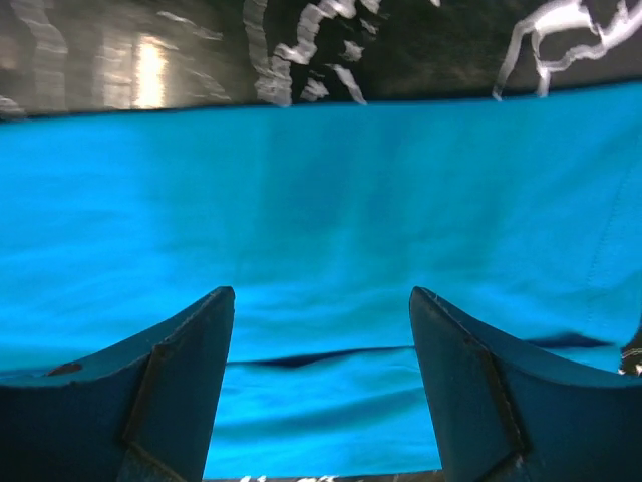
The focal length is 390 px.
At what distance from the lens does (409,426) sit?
21.6 cm

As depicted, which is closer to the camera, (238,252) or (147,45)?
(147,45)

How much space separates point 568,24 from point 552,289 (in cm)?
10.3

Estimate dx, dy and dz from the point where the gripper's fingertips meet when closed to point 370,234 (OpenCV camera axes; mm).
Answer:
(19, -23, 1)

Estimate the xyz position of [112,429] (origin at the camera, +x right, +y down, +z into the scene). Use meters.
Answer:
(-0.036, 0.031, 0.066)

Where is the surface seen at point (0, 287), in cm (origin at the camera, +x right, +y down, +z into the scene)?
(-13.3, 1.7, 15.9)

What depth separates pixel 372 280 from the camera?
16.2 cm

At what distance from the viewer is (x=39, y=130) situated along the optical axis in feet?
0.414

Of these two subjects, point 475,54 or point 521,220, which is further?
point 521,220

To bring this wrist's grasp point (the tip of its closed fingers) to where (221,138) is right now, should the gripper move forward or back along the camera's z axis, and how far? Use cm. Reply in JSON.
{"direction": "back", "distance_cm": 2.0}

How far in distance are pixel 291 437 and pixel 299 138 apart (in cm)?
16.8

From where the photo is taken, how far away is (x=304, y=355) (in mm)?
185

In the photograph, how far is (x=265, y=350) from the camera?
182 millimetres

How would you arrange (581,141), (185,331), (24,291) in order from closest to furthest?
1. (185,331)
2. (581,141)
3. (24,291)

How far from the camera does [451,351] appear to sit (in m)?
0.103

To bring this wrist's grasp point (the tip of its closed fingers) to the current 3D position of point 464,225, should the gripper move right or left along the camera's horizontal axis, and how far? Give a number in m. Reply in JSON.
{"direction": "right", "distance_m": 0.055}

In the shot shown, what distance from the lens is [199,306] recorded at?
122 millimetres

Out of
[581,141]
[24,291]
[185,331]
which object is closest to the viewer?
[185,331]

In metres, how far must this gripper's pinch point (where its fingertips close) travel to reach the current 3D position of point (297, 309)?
0.024

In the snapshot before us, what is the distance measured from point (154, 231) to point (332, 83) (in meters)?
0.084

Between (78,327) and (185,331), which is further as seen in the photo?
(78,327)

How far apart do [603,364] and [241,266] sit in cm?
18.0

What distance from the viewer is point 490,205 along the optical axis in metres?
0.145

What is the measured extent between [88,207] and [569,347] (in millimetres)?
217

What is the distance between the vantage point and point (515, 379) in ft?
0.228

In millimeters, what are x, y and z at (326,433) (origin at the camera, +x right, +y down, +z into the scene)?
(1, 104, 217)

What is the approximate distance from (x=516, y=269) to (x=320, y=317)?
0.084 meters
